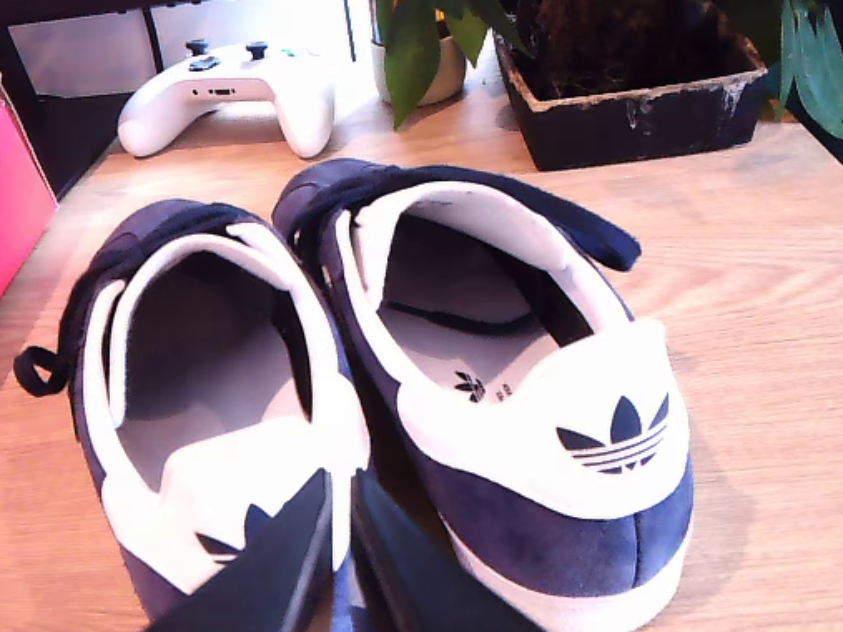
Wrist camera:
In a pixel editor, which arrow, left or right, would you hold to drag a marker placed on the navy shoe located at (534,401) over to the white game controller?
left
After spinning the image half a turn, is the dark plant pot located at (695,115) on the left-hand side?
yes
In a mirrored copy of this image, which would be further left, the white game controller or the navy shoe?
the navy shoe
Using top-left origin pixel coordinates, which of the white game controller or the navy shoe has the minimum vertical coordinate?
the white game controller
